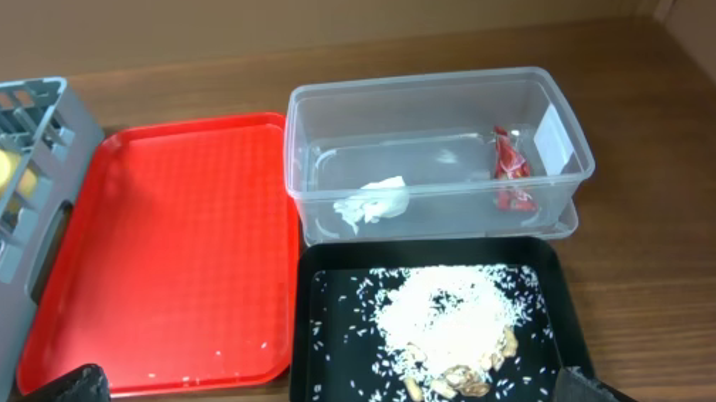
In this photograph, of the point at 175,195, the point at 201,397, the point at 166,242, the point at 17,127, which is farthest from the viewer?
the point at 17,127

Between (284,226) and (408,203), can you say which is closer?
(408,203)

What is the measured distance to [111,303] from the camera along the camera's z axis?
503mm

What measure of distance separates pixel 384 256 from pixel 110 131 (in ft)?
1.604

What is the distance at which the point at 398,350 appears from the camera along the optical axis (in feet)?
1.482

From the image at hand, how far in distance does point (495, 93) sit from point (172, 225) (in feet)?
1.429

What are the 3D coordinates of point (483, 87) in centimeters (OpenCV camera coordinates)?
(15.3, -13.8, 57.8)

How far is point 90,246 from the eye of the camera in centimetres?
55.5

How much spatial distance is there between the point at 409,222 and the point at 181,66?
53.4 cm

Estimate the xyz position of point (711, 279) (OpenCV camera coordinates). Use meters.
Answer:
(0.362, 0.081, 0.490)

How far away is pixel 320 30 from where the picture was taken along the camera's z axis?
2.603ft

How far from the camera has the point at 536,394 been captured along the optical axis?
0.418 meters

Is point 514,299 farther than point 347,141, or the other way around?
point 347,141

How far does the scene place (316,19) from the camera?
30.60 inches

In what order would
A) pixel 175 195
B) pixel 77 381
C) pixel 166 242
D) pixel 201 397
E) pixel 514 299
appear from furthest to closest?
1. pixel 175 195
2. pixel 166 242
3. pixel 514 299
4. pixel 201 397
5. pixel 77 381

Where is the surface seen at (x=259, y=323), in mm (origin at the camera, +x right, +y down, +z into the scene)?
(-105, 130, 479)

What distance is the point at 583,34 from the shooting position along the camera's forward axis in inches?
30.98

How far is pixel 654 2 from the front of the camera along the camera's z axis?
2.618 feet

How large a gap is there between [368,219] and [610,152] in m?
0.336

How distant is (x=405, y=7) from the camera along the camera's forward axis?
2.544ft

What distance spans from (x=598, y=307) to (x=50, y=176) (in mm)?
653

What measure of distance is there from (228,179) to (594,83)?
0.551 meters

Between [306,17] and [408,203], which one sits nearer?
[408,203]
